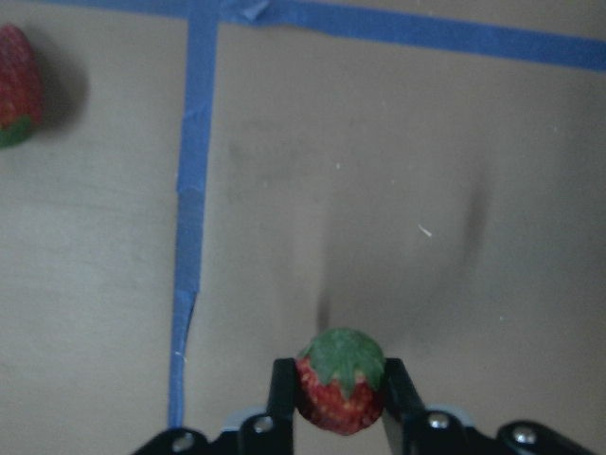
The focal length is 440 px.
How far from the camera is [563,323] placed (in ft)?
0.583

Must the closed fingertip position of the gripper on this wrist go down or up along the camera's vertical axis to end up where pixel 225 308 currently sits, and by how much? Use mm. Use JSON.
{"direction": "up", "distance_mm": 26}

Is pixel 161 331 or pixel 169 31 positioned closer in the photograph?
pixel 169 31

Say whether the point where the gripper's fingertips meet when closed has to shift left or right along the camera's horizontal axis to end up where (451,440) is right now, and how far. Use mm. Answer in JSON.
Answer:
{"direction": "right", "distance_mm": 23}

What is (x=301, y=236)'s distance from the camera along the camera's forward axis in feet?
0.552

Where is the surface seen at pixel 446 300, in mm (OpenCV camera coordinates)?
(56, 28, 175)

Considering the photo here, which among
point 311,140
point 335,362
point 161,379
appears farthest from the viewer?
point 161,379

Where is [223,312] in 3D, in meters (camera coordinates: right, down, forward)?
(-0.032, 0.033, 0.176)

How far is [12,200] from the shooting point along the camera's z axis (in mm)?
164

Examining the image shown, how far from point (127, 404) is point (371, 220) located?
128 mm

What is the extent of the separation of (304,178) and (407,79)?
5.0 cm

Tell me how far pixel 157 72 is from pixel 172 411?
0.136 meters

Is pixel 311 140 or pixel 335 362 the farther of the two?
pixel 311 140

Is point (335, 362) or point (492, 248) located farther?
point (492, 248)

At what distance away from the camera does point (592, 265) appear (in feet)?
0.564

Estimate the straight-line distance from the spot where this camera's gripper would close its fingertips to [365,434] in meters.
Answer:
0.046

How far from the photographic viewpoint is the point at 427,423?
11.3 cm

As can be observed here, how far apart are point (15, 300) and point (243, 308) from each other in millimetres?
90

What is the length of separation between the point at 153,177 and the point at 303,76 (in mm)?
66

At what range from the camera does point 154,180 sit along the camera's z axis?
0.163 metres

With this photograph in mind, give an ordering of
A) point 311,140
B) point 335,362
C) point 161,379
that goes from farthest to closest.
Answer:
point 161,379 > point 311,140 > point 335,362

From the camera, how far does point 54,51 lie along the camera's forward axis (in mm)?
152

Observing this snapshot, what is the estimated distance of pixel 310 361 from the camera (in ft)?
0.468

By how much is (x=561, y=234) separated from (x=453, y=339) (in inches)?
2.30

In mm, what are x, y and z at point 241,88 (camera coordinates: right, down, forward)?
(-22, -49, 155)

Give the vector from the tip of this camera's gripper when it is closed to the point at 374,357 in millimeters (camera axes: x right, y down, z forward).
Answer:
(11, -16, -17)

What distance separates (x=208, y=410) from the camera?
0.612ft
